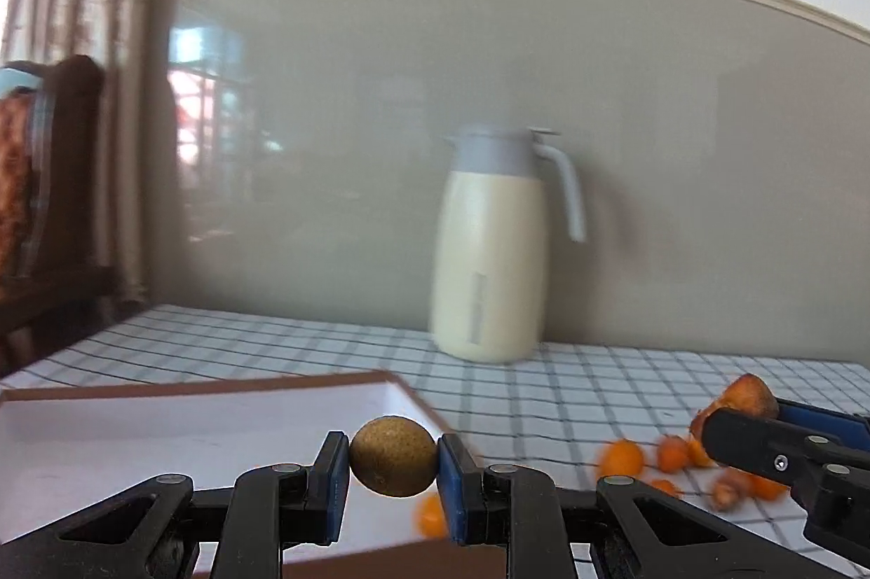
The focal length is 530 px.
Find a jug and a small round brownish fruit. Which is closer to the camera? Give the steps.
Jug: at (493, 232), depth ~ 57.1 cm
Small round brownish fruit: at (392, 450), depth ~ 13.5 cm
Comparison: 13.5 < 57.1
Answer: small round brownish fruit
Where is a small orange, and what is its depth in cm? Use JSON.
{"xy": [622, 456], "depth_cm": 33.7}
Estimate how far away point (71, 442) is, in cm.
35.3
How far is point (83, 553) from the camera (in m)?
0.063
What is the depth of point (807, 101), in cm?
56.7
